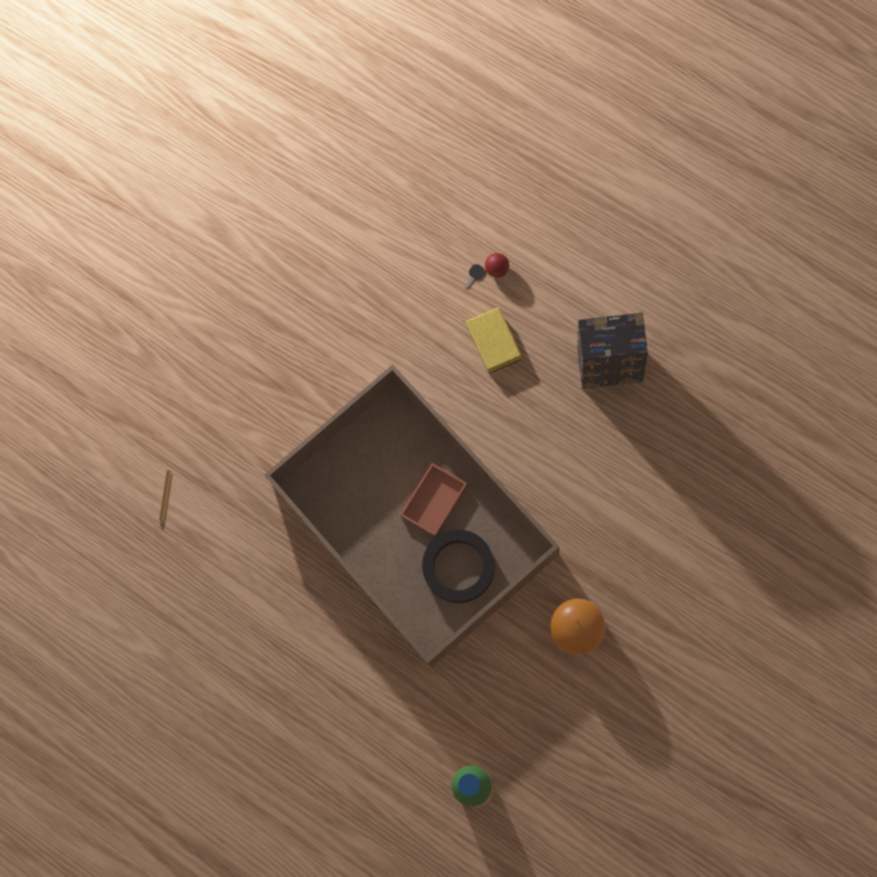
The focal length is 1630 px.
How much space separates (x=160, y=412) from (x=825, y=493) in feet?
3.42

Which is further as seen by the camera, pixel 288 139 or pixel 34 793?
pixel 288 139

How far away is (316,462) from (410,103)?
621 millimetres

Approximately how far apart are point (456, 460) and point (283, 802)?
579mm

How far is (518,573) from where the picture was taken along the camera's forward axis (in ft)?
8.14

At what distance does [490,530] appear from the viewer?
250.0 cm

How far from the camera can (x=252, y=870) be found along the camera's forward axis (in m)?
2.41

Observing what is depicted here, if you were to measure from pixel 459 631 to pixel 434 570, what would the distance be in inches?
5.19

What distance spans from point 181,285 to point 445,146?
1.592 ft

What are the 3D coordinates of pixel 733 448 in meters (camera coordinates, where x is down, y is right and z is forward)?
(0.015, 0.453, 2.504)

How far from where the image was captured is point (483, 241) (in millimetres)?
2614

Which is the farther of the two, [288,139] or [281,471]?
[288,139]

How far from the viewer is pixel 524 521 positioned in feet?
8.16

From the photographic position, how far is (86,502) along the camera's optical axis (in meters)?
2.56

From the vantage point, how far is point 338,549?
2.51m

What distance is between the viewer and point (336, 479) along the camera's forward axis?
99.89 inches

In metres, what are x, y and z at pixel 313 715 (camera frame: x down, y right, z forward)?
(0.417, -0.188, 2.457)

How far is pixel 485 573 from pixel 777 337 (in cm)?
58.8

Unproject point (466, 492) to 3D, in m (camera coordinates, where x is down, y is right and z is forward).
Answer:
(0.083, 0.043, 2.517)

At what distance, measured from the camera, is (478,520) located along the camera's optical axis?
250.5cm
